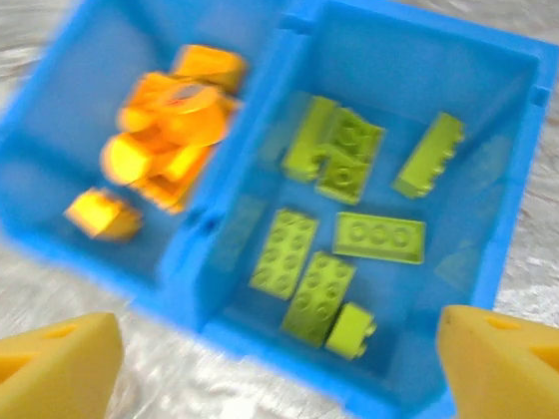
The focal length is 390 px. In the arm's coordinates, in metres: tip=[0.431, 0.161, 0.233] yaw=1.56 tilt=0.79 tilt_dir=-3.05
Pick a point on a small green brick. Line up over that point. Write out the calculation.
Small green brick: pixel (363, 234)
Going straight down, the gripper lands at: (307, 320)
Error right in the picture ≈ 0.045 m
Error up in the picture ≈ 0.060 m
Picture right, in the arm's axes = (cos(yaw), sin(yaw)) = (cos(1.56), sin(1.56)) = (0.011, 1.000)
Picture up, in the arm's axes = (-sin(yaw), cos(yaw)) = (-1.000, 0.011)
Move = error right · picture right + error up · picture up = 0.045 · (0.011, 1.000) + 0.060 · (-1.000, 0.011) = (-0.060, 0.046) m
Target = tip + move = (0.431, 0.161) + (-0.060, 0.046) = (0.371, 0.207) m
Distance to move = √((-0.060)² + 0.046²) = 0.076 m
Already lined up (within 0.02 m)? 0.076 ≥ 0.02, so no
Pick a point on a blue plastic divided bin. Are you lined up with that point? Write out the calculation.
Blue plastic divided bin: pixel (398, 64)
Going straight down, the gripper lands at: (307, 320)
Error right in the picture ≈ 0.074 m
Error up in the picture ≈ 0.170 m
Picture right, in the arm's axes = (cos(yaw), sin(yaw)) = (cos(1.56), sin(1.56)) = (0.011, 1.000)
Picture up, in the arm's axes = (-sin(yaw), cos(yaw)) = (-1.000, 0.011)
Move = error right · picture right + error up · picture up = 0.074 · (0.011, 1.000) + 0.170 · (-1.000, 0.011) = (-0.169, 0.076) m
Target = tip + move = (0.431, 0.161) + (-0.169, 0.076) = (0.262, 0.237) m
Distance to move = √((-0.169)² + 0.076²) = 0.185 m
Lined up (within 0.02 m)? 0.185 ≥ 0.02, so no
